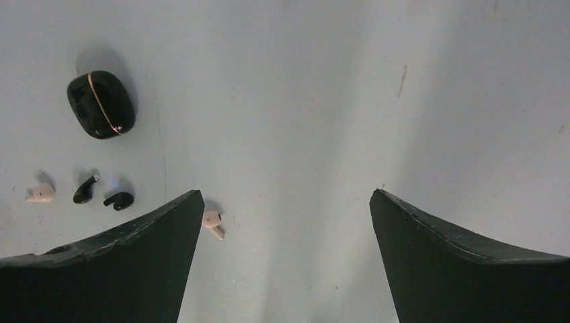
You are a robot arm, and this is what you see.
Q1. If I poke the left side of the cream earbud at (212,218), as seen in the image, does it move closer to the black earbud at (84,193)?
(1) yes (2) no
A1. 2

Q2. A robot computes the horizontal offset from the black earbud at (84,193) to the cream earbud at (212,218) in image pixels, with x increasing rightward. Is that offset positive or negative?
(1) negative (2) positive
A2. 2

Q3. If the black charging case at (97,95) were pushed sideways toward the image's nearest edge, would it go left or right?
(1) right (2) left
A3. 2

